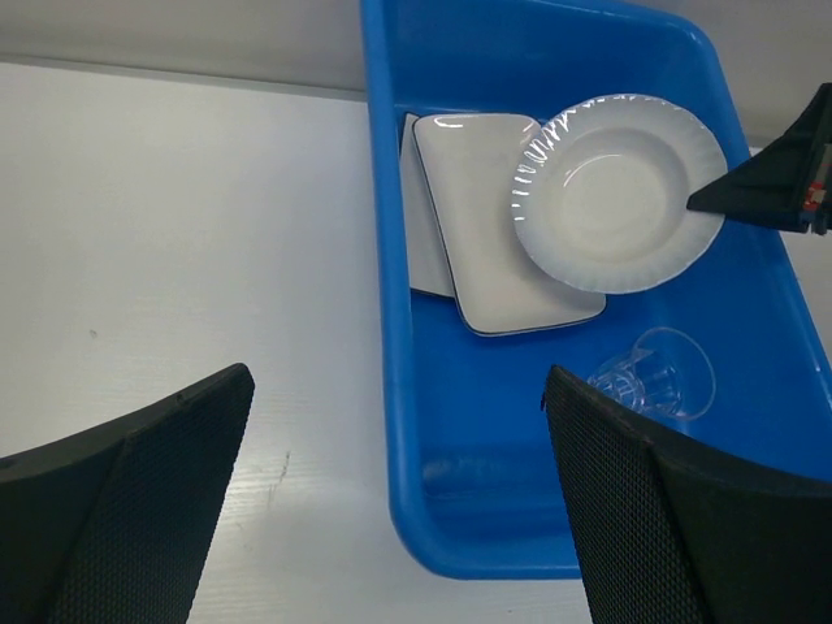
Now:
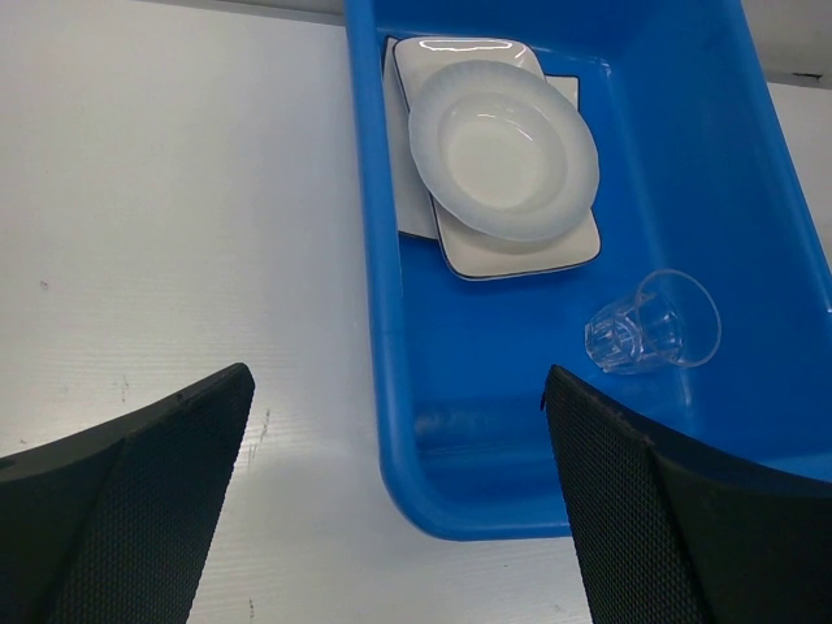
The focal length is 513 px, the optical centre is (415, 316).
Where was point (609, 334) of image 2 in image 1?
[609, 387]
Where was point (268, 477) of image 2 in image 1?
[286, 516]
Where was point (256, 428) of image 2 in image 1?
[276, 469]
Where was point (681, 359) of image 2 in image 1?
[680, 412]
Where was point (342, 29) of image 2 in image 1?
[364, 104]
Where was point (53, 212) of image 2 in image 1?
[105, 267]
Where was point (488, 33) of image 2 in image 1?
[498, 108]
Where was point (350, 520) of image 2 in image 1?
[361, 560]
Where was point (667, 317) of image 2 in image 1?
[666, 372]
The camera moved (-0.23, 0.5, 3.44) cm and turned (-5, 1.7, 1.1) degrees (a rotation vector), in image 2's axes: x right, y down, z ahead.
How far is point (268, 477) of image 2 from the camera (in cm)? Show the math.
In image 1: (286, 516)
Lens distortion: small
With the camera's turn undone = (286, 516) rotated by (5, -1.7, -1.1) degrees = (277, 470)
Parallax in x = 277 - 268 = 9 px, too small to triangulate
Depth by eye ≈ 38.7 cm
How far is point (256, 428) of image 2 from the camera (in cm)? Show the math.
In image 1: (276, 469)
Lens distortion: small
With the camera's turn undone = (276, 469) rotated by (5, -1.7, -1.1) degrees = (265, 425)
Parallax in x = 265 - 256 = 9 px, too small to triangulate
Depth by eye ≈ 39.4 cm
